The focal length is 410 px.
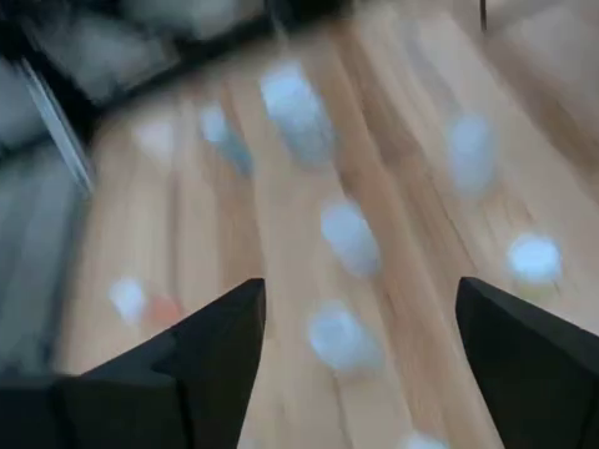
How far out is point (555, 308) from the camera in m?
0.254

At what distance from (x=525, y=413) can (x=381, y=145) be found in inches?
13.42

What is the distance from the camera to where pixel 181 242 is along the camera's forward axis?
1.424 feet

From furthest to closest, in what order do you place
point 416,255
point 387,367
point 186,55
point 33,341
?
point 186,55 → point 33,341 → point 416,255 → point 387,367

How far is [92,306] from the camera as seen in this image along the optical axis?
43.8 cm

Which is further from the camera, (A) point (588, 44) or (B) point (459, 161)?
(A) point (588, 44)

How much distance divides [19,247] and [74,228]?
10.0 cm

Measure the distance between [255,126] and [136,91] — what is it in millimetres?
254

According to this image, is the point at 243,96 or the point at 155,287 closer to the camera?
the point at 155,287

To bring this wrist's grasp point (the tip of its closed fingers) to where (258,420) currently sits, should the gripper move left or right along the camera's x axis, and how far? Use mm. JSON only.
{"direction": "left", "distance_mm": 47}

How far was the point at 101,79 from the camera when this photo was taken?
622mm

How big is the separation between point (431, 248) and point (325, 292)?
0.093 metres

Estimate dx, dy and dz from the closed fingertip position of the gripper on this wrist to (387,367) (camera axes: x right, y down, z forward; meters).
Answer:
(0.045, 0.082, 0.173)

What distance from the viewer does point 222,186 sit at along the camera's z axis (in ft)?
1.492

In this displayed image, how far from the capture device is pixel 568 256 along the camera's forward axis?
0.268m

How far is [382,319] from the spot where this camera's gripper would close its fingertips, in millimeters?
204

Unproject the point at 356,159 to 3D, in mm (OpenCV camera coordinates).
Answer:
(56, -64, 395)

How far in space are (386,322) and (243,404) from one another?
0.741 ft

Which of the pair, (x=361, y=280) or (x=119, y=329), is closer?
(x=361, y=280)

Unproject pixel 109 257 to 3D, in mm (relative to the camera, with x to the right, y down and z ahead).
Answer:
(-215, 38, 470)

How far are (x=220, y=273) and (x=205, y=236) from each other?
54 mm

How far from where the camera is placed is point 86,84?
1.996ft

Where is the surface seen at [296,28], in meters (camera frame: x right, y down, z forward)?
(-0.004, -0.278, 0.573)

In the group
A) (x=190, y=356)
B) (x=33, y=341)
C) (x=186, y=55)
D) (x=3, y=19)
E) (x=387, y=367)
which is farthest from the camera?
(x=186, y=55)

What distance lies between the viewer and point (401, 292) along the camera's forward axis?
1.002 feet

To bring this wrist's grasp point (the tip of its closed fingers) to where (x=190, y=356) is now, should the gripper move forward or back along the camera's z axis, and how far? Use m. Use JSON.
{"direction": "back", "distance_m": 0.042}

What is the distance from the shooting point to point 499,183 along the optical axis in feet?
1.042
